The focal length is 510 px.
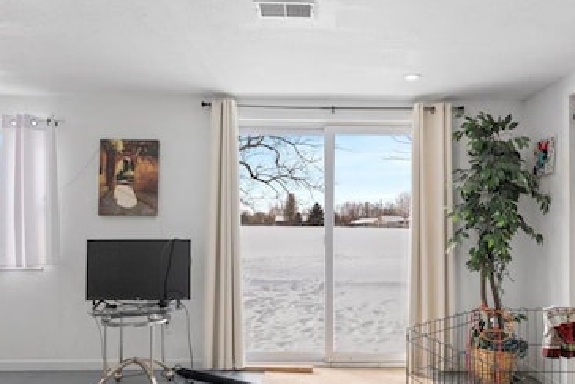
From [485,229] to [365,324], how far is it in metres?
1.33

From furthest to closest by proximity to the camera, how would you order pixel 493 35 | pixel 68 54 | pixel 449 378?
pixel 449 378, pixel 68 54, pixel 493 35

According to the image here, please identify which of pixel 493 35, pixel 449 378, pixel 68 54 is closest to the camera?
pixel 493 35

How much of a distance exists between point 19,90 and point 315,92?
237 centimetres

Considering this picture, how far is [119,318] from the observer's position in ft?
12.6

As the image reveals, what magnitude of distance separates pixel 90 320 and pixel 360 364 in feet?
7.51

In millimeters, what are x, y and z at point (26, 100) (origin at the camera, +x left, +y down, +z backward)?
(2156, -747, -4490)

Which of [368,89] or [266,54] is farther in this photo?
[368,89]

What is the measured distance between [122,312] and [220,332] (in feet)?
2.62

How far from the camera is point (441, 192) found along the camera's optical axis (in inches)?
162

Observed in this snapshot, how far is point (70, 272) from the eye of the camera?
4.36 m

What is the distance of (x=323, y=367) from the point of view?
4235 millimetres

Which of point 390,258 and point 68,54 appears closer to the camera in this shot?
point 68,54

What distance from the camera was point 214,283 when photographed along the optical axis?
413cm

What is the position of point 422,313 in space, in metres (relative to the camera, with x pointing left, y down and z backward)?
(-1.11, 1.00, -4.04)

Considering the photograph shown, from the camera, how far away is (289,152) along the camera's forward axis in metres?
4.50

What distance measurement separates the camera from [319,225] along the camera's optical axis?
442 centimetres

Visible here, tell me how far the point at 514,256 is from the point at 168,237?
9.58ft

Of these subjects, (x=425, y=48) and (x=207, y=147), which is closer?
(x=425, y=48)

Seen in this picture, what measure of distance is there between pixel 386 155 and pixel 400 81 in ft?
2.74

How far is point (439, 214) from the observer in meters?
4.09

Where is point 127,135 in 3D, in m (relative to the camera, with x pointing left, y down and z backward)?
(1.32, -0.46, -4.42)

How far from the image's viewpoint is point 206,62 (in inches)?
137
